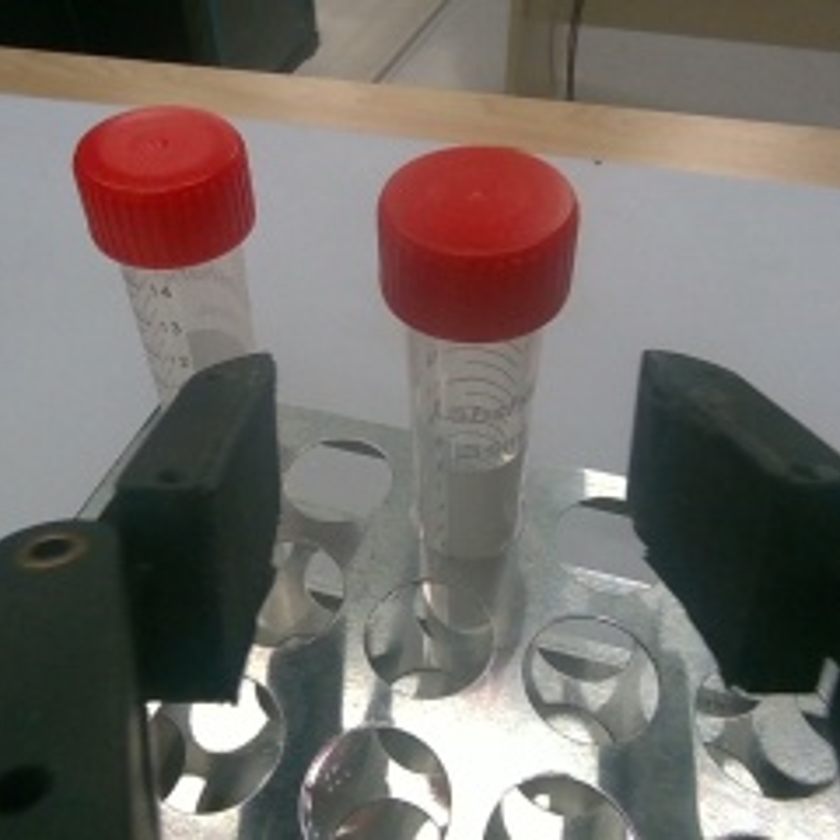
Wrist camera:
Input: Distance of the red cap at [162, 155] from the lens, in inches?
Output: 3.6 inches.
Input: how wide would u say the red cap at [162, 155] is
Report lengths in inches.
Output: 0.8 inches.
